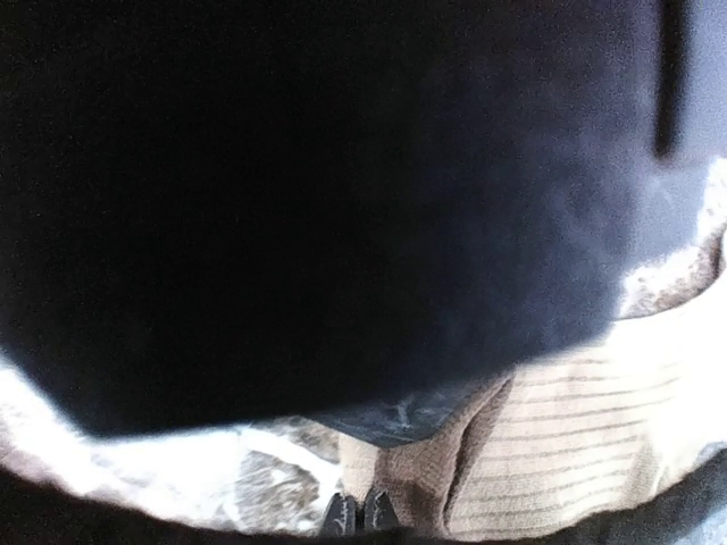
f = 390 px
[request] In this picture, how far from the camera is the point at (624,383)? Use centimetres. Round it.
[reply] 9 centimetres
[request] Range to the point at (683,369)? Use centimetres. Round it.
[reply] 9 centimetres
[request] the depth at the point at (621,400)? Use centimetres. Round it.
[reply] 9 centimetres
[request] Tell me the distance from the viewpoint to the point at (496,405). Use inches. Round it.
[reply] 3 inches
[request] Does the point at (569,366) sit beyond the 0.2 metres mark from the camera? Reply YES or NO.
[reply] NO
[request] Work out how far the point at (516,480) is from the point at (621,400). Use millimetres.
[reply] 43 millimetres
